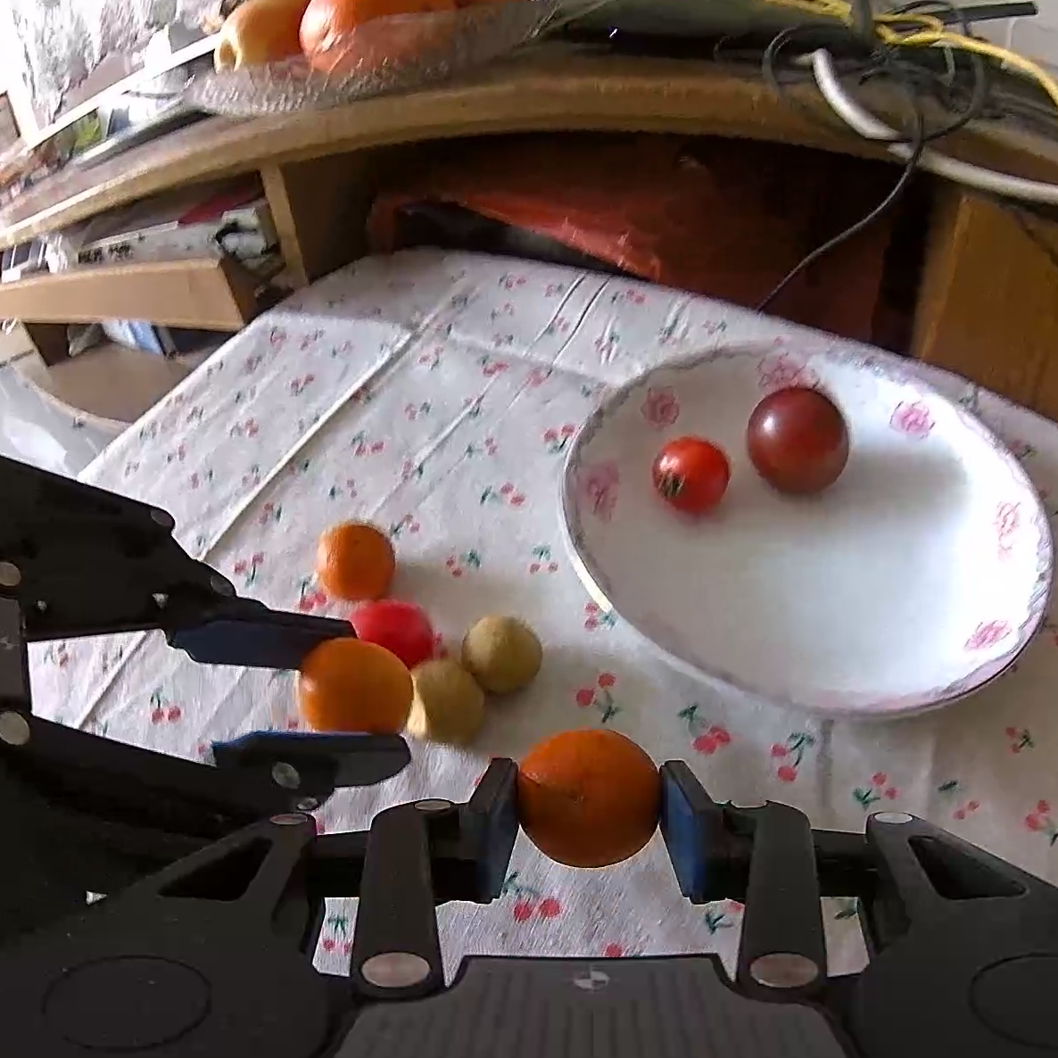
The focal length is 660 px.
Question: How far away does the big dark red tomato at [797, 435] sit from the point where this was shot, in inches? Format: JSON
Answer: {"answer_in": 9.1}

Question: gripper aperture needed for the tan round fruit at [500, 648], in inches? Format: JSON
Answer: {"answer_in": 0.9}

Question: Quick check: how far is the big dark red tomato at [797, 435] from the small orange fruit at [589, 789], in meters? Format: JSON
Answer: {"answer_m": 0.159}

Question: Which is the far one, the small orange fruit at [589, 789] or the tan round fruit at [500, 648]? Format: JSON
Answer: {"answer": "tan round fruit"}

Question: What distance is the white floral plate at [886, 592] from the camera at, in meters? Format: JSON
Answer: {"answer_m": 0.224}

